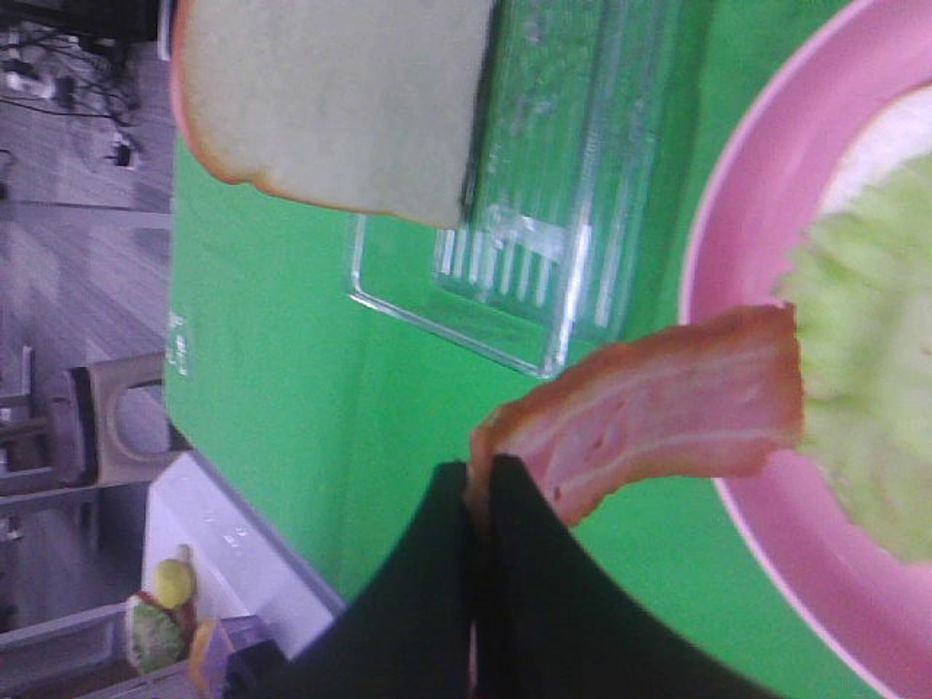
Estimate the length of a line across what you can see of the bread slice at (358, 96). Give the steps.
Actual size ≈ 13.1 cm
Endpoints: (172, 68), (473, 114)
Size in the image = sqrt((473 - 172)^2 + (114 - 68)^2) = 304 px
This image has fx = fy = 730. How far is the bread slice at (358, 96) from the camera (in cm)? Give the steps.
Depth = focal length * actual size / size in the image = 730 * 13.1 / 304 = 31.5 cm
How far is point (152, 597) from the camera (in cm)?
113.0
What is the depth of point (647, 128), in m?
0.279
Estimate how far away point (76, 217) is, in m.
2.034
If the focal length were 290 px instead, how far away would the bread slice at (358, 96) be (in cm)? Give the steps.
Depth = focal length * actual size / size in the image = 290 * 13.1 / 304 = 12.5 cm
